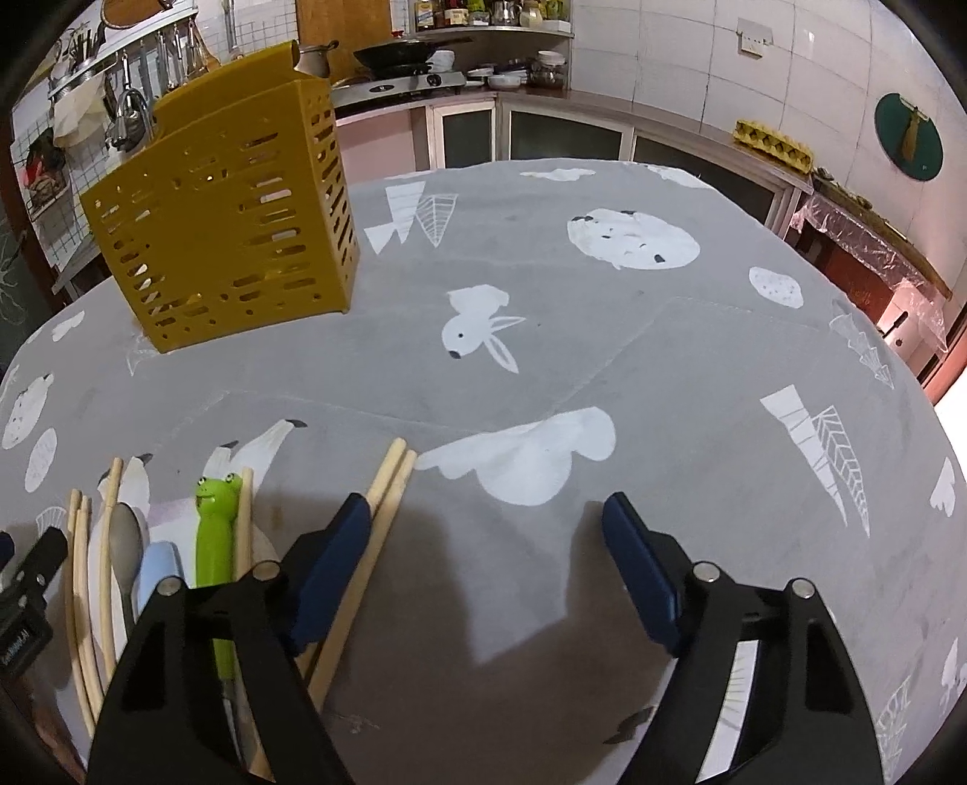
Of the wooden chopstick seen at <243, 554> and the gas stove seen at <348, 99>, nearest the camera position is the wooden chopstick.
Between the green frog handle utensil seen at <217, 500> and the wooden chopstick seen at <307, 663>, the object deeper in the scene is the green frog handle utensil.
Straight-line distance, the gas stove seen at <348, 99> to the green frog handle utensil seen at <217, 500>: 1.163 m.
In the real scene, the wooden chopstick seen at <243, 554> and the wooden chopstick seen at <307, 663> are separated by 0.047 m, point to point.
